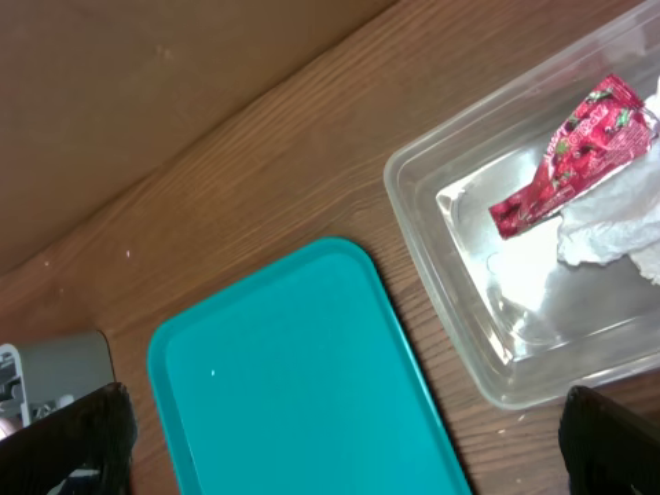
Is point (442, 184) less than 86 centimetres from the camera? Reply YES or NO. YES
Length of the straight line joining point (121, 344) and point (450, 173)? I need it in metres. Approximately 0.448 metres.
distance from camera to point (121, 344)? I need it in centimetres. That's 56.6 centimetres.
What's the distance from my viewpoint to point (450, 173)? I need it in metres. Around 0.383 metres.
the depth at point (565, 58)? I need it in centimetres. Its depth is about 26.6 centimetres.
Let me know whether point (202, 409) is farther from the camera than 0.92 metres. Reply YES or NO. NO
